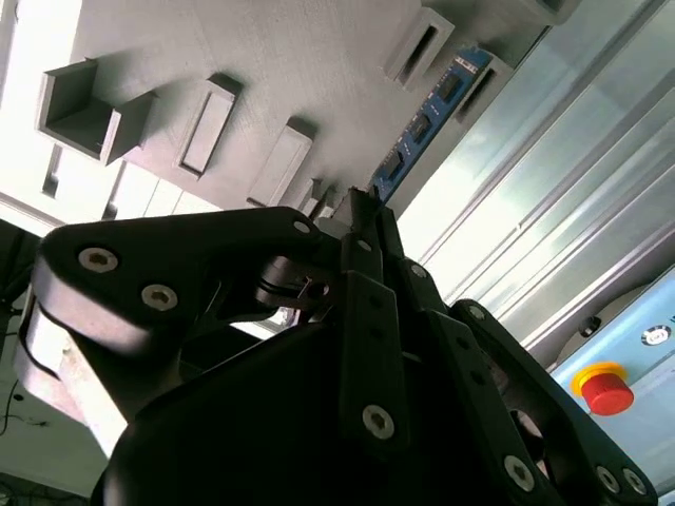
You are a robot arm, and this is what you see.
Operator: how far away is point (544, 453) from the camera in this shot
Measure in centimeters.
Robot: About 9.5 cm.
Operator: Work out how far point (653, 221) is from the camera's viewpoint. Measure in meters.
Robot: About 0.269 m.
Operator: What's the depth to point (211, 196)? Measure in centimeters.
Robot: About 26.4 cm.
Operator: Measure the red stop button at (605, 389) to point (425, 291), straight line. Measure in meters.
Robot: About 0.226 m.
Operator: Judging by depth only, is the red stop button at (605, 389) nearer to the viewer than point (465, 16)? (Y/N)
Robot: N.
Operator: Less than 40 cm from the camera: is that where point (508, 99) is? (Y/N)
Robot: Y.
